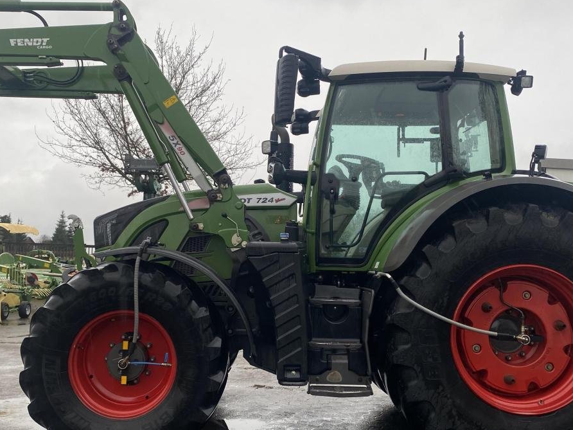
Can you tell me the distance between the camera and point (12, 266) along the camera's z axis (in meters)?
15.0

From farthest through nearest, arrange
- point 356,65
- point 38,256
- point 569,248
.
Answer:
point 38,256 → point 356,65 → point 569,248

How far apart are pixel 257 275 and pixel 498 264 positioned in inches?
62.1

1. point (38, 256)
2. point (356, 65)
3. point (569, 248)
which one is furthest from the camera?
point (38, 256)

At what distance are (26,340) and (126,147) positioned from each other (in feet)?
35.5

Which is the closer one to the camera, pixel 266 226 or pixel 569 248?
pixel 569 248

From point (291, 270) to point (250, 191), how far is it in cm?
81

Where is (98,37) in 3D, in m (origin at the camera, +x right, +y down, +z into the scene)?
(-1.35, -1.27, 4.12)

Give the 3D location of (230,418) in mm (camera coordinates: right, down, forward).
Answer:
(-447, 1630, 4641)

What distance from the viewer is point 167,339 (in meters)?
3.70

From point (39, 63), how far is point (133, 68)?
0.71 meters

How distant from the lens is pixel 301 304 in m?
3.78

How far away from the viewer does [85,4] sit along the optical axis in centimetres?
415

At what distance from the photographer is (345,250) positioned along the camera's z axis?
13.4 ft

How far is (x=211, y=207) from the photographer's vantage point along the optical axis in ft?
13.7

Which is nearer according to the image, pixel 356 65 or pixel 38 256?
pixel 356 65

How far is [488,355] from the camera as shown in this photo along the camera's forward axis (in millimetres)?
3546

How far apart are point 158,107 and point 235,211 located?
0.94m

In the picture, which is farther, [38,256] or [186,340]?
[38,256]

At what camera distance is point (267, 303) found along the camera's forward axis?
4.04 metres

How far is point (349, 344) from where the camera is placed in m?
3.75

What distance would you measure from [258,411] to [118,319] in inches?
67.6

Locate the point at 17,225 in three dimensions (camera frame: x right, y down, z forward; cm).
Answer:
(-721, 27, 1529)
